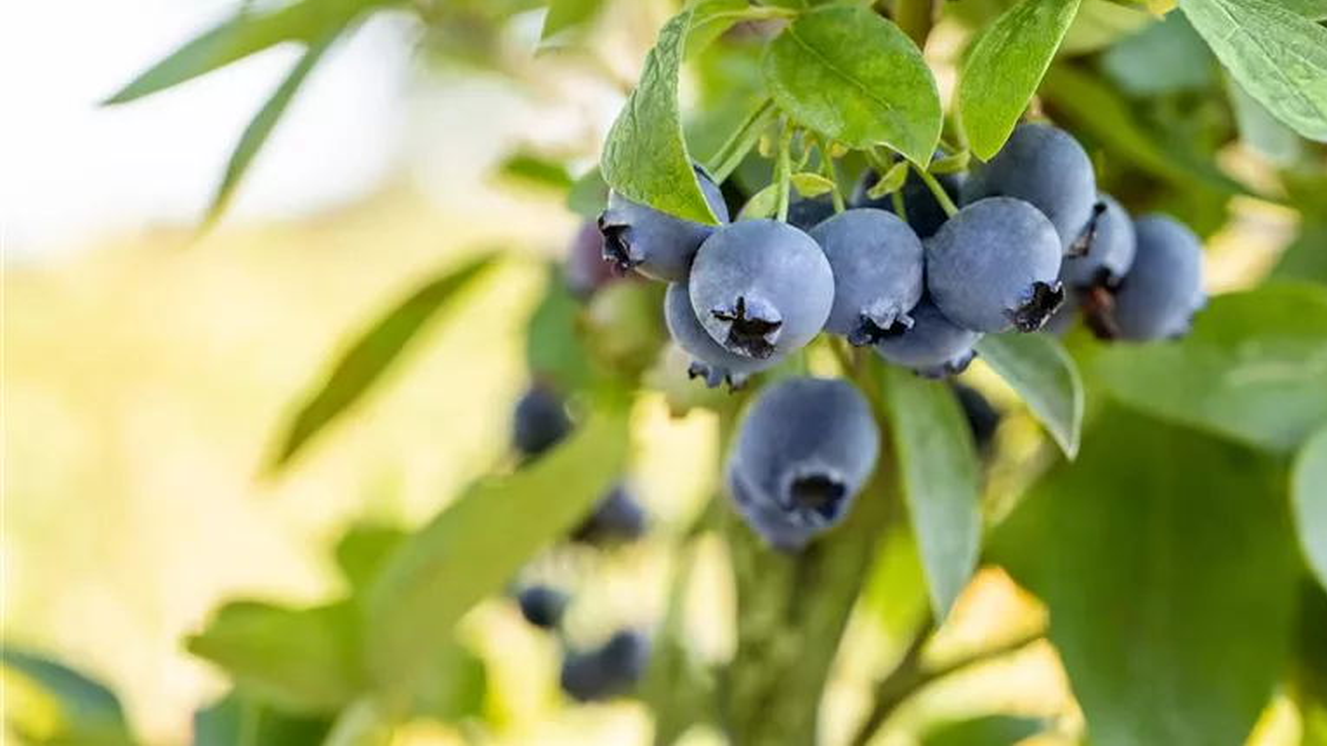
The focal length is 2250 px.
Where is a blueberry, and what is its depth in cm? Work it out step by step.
Position in the image: (802, 458)
Opposite edges: (762, 536), (843, 380)
Apparent size = sqrt((843 - 762)^2 + (536 - 380)^2) = 176 px
Physical size: about 1.9 cm
Depth = focal length * physical size / apparent size = 2250 * 1.9 / 176 = 24.3 cm
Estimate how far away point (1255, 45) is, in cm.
18.6
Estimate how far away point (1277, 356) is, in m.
0.298
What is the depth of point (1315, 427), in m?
0.300
